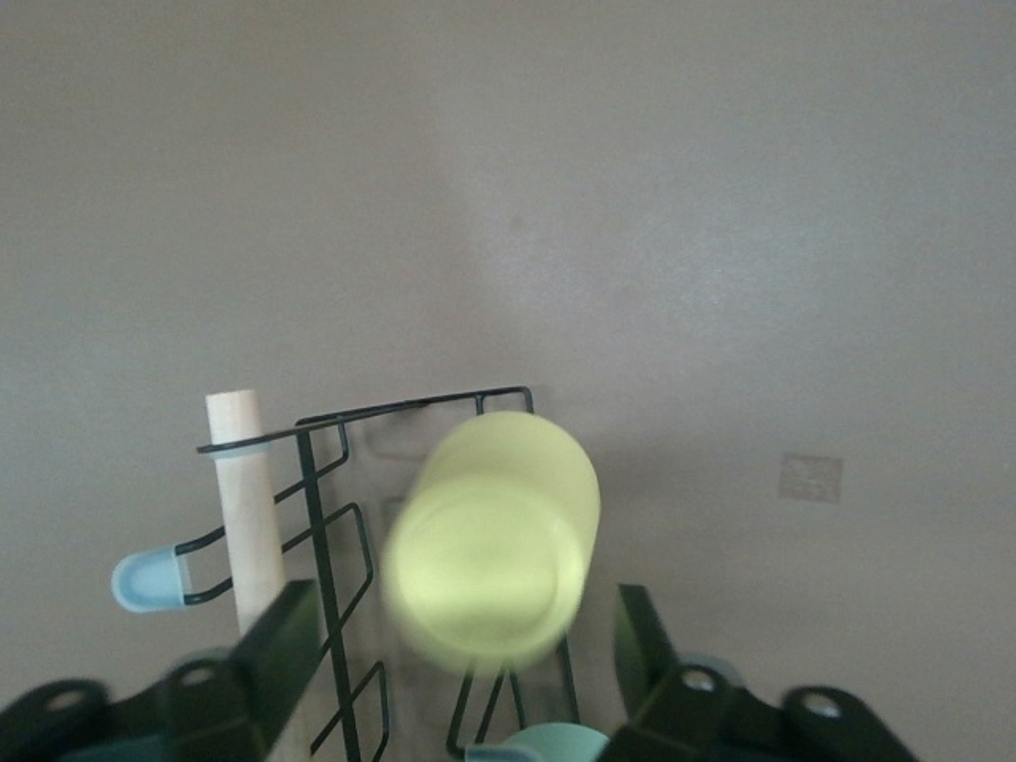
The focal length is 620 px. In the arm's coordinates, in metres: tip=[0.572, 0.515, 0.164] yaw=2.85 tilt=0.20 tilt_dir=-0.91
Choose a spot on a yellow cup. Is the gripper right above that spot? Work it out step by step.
Yellow cup: at (488, 551)
Going straight down, the gripper lands at: (471, 607)
Gap right in the picture: about 0.007 m
Gap up in the picture: about 0.017 m
Picture right, in the arm's axes = (cos(yaw), sin(yaw)) = (cos(2.85), sin(2.85)) = (-0.958, 0.287)
Picture up, in the arm's axes = (-sin(yaw), cos(yaw)) = (-0.287, -0.958)
Move = gap right * picture right + gap up * picture up = 0.007 * (-0.958, 0.287) + 0.017 * (-0.287, -0.958) = (-0.012, -0.014) m
New position = tip + move = (0.572, 0.515) + (-0.012, -0.014) = (0.560, 0.501) m
Distance to move = sqrt((-0.012)^2 + (-0.014)^2) = 0.018 m
Lined up (within 0.02 m)? 0.018 < 0.02, so yes
